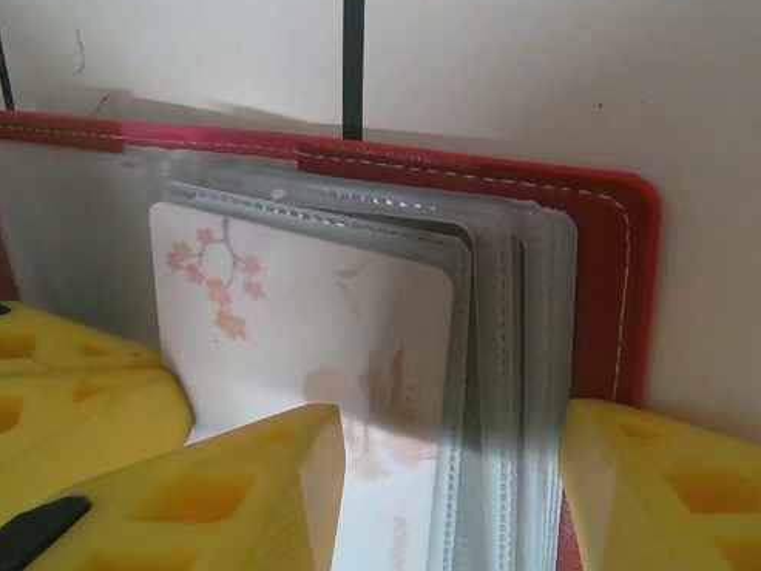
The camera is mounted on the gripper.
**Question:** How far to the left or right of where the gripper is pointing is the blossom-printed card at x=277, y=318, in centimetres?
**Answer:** left: 3.0 centimetres

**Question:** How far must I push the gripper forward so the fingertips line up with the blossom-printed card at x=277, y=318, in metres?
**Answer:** approximately 0.014 metres

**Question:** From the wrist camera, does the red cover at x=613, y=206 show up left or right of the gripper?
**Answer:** right

